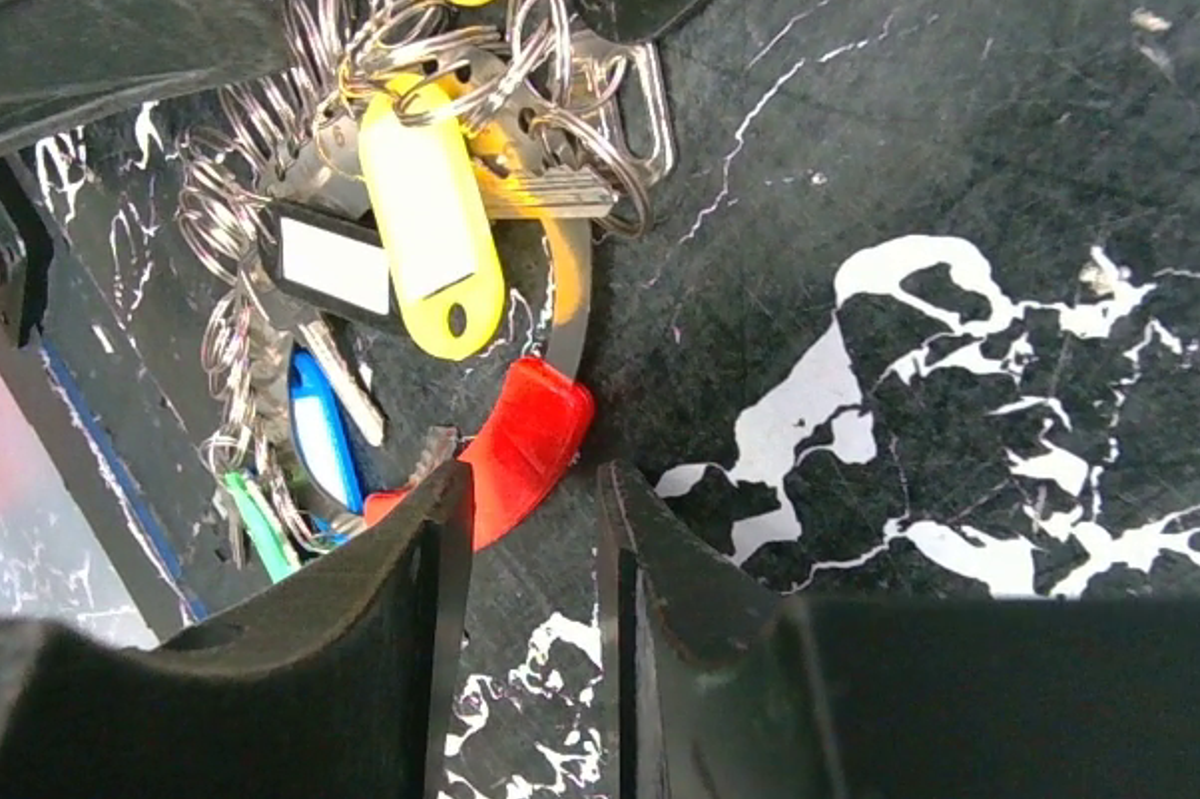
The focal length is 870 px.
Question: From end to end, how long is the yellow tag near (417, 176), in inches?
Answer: about 1.9 inches

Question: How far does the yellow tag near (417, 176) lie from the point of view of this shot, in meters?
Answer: about 0.141 meters

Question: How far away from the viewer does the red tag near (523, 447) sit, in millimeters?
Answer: about 156 millimeters

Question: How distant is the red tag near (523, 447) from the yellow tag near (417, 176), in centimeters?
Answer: about 5.0 centimeters

